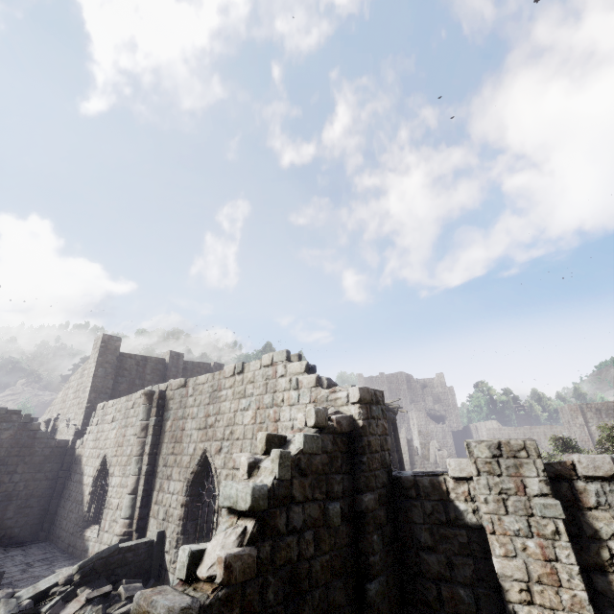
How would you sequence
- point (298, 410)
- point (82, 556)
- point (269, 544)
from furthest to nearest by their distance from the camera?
point (82, 556), point (298, 410), point (269, 544)

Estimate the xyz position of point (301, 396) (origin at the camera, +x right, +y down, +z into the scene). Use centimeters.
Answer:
(-15, 255, 871)

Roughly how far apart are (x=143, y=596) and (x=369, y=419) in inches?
200

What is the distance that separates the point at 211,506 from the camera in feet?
79.0

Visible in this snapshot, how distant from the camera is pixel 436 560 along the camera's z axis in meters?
6.44

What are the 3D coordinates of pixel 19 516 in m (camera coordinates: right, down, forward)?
(-15.03, 10.97, 16.06)

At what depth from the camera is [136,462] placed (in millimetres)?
12234

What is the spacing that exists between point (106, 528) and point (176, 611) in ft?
43.4

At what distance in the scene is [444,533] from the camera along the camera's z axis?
6.54 m

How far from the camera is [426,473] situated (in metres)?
7.50

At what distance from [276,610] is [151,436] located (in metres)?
9.93

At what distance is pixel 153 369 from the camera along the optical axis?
78.1 feet

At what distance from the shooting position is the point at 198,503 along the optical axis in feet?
34.7

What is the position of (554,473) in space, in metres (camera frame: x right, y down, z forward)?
(4.95, 3.34, 6.15)

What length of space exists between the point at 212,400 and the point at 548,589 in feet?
32.0

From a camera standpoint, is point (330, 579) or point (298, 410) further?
point (298, 410)

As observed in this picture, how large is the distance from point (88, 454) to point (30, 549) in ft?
14.6

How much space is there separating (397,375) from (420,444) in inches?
691

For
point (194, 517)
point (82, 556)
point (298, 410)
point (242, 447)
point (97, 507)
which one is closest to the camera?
point (298, 410)

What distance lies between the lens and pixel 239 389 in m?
10.4

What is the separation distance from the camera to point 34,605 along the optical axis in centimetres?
809

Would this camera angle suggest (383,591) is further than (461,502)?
No

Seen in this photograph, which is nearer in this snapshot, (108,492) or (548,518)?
(548,518)
